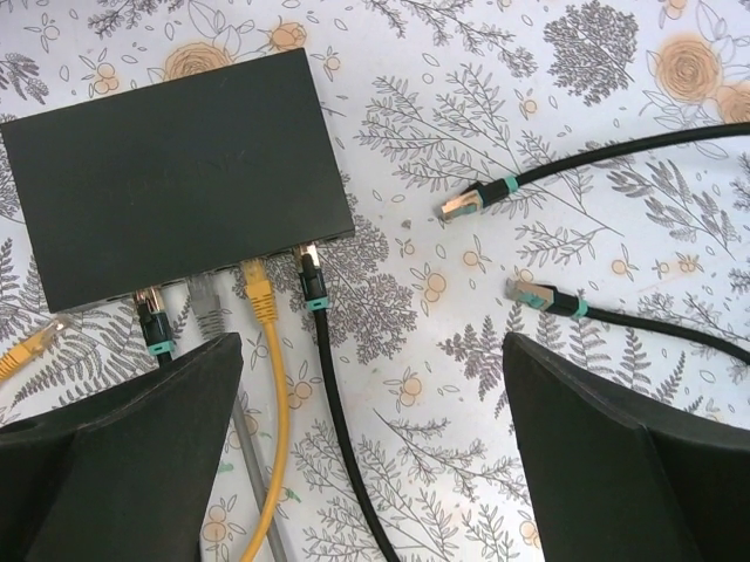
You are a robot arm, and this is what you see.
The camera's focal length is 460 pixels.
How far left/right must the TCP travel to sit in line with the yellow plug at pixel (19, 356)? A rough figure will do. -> Left 18cm.
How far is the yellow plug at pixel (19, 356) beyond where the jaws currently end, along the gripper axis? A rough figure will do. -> ~4cm.
